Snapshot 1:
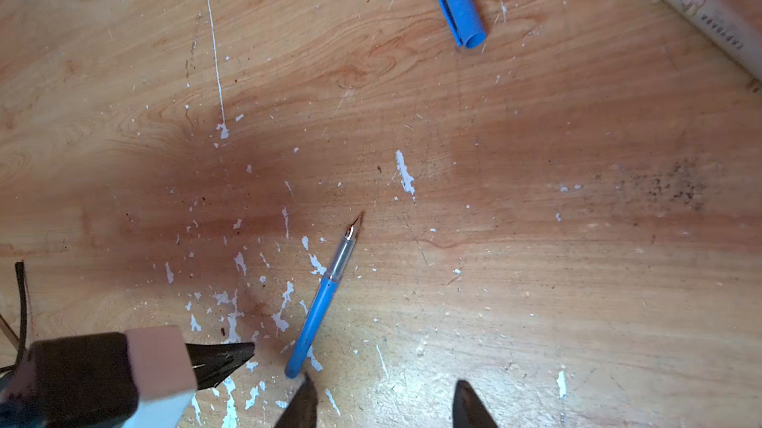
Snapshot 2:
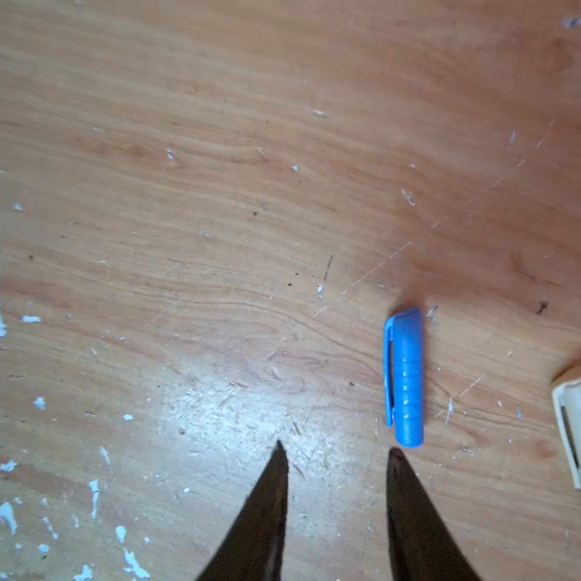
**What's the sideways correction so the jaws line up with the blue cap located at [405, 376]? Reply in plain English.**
Approximately 0.031 m to the right.

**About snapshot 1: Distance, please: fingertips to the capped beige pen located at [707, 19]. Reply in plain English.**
Distance is 0.197 m.

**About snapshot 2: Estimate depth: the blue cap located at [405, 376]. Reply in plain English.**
About 0.140 m.

